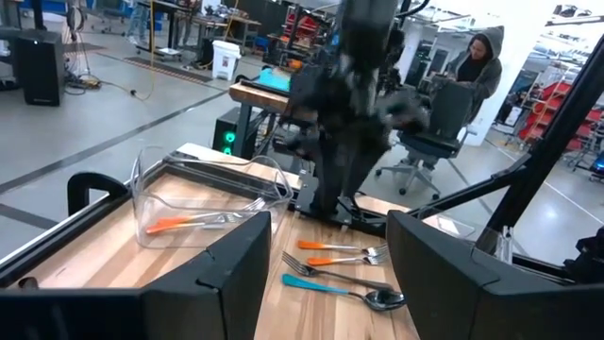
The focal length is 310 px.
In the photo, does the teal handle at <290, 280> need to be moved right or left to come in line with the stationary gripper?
right
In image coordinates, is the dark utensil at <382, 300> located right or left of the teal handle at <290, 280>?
right
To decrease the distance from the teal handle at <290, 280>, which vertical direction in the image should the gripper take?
down
